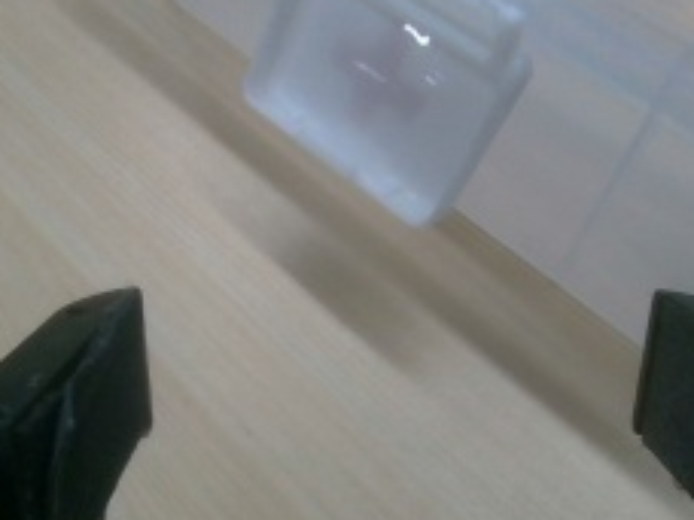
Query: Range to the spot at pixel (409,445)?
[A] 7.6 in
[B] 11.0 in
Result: A
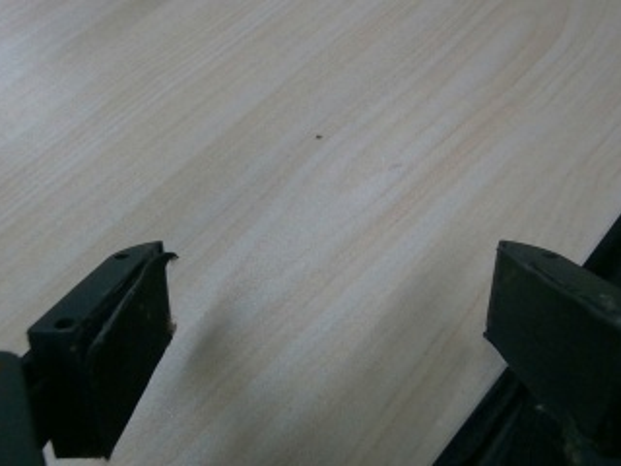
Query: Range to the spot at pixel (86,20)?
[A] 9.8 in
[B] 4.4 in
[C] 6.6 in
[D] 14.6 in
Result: C
